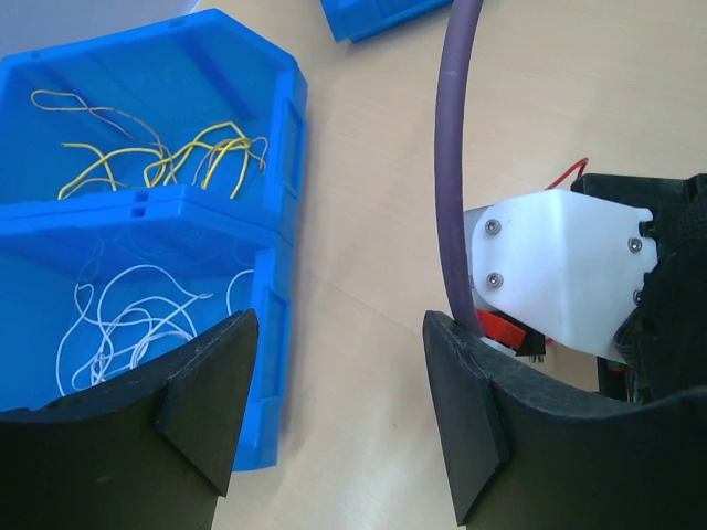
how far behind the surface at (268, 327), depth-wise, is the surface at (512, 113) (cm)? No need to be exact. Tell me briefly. by 6 cm
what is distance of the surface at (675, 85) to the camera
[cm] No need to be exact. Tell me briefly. Around 31 cm.
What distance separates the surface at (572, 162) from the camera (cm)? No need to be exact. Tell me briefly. Approximately 31 cm.
